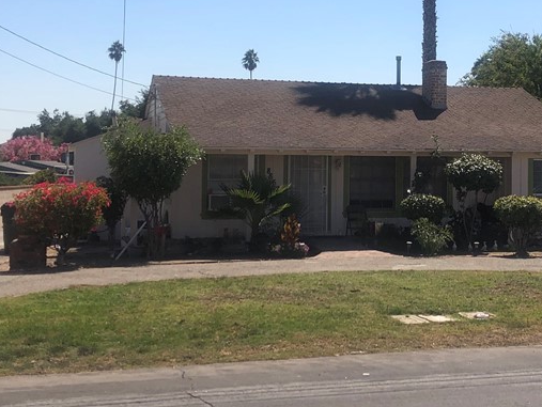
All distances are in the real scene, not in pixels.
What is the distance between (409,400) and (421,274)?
866cm

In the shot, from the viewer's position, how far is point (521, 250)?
66.1ft

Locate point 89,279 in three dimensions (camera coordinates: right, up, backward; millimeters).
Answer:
(-3208, -1336, -16402)

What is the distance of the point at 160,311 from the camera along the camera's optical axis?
41.3ft

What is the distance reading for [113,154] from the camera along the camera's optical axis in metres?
19.3

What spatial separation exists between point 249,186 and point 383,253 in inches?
133

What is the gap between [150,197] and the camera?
19.3 m

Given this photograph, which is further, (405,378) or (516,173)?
(516,173)

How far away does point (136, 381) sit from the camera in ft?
29.7

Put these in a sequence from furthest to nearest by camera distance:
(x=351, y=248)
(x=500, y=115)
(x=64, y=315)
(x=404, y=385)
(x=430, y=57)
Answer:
1. (x=430, y=57)
2. (x=500, y=115)
3. (x=351, y=248)
4. (x=64, y=315)
5. (x=404, y=385)

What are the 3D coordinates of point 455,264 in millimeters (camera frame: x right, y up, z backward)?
(3833, -1271, -18248)

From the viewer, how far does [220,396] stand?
8233mm

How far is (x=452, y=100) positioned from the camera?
26416 mm

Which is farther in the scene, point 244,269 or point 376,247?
point 376,247

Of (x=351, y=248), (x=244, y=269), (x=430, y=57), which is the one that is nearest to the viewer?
(x=244, y=269)

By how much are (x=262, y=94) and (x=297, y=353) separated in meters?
15.7

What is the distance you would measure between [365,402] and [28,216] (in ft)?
36.6

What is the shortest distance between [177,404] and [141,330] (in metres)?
3.44

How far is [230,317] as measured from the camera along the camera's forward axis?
12.0 m

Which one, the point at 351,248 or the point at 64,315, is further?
the point at 351,248

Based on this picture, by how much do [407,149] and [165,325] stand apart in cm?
1169

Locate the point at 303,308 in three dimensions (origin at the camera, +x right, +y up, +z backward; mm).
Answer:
(464, -1483, -12747)

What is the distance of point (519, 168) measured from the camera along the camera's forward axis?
22.9 meters
